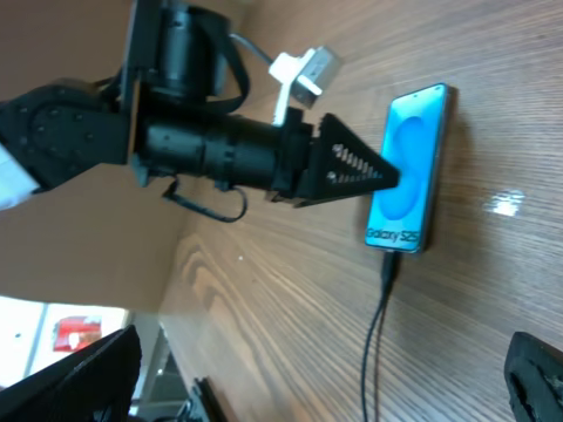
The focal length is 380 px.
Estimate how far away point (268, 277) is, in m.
0.502
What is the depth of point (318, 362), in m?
0.376
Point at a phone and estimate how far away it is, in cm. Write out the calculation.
Location: (416, 116)
Edges: (393, 249), (423, 90)
Size in pixels = √((423 - 393)² + (249 - 90)²) = 162 px
Real size ≈ 14.1 cm
Depth = focal length · real size / size in pixels = 380 · 14.1 / 162 = 33.1 cm
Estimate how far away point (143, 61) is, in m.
0.240
